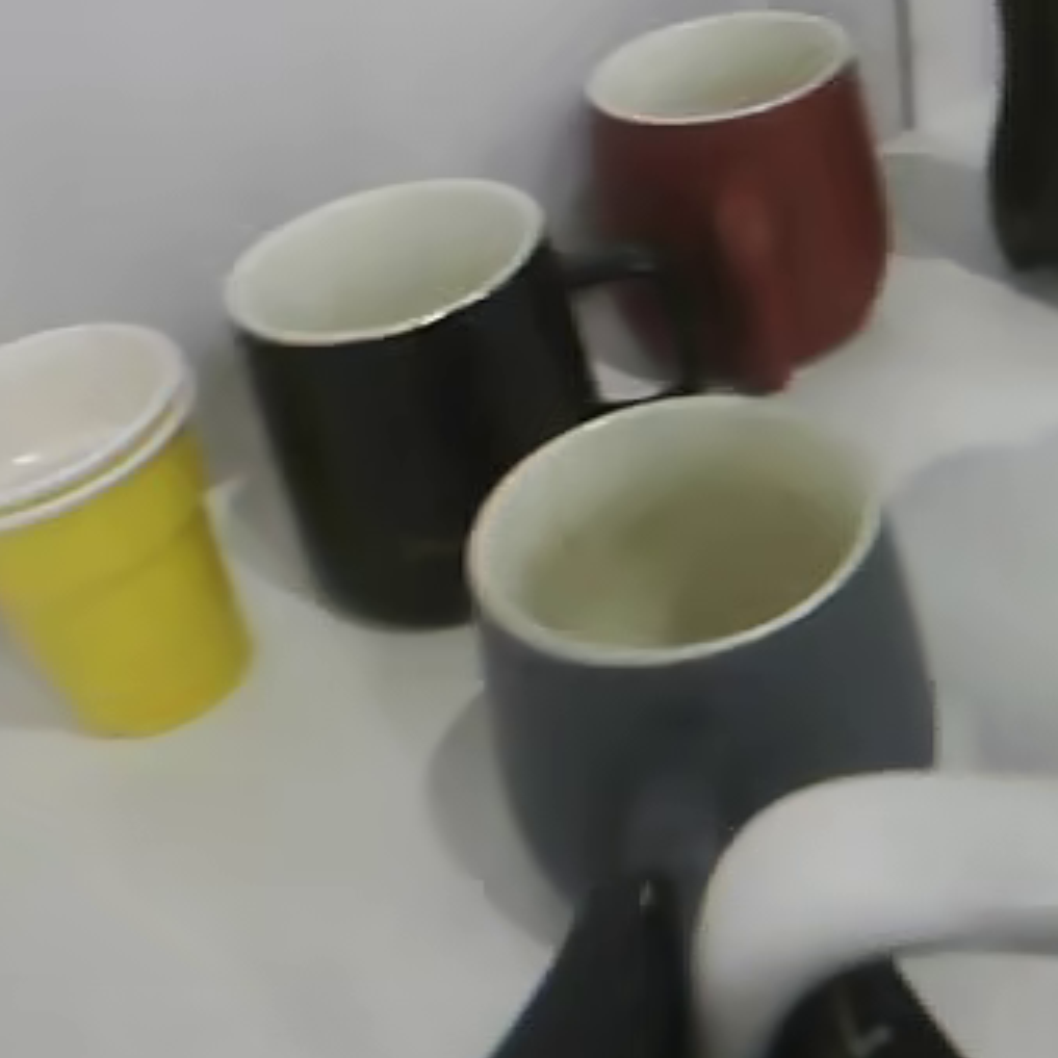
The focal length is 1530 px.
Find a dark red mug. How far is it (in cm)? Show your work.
Position in the image: (747, 179)
Edges: (595, 232), (880, 175)
Size in the image = √((880 - 595)² + (232 - 175)²) = 291 px
Actual size ≈ 8.8 cm
Depth = focal length × actual size / size in the image = 1530 × 8.8 / 291 = 46.3 cm
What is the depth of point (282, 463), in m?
0.395
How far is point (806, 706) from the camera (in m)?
0.271
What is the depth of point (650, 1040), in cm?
9.1
